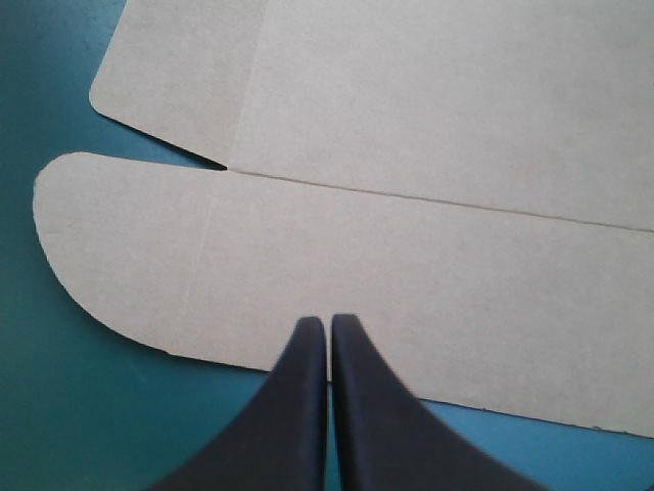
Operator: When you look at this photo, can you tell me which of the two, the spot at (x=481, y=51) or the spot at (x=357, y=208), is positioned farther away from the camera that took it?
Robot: the spot at (x=481, y=51)
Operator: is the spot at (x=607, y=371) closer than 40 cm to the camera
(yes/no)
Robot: yes
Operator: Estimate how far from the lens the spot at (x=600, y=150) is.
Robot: 27.7 cm
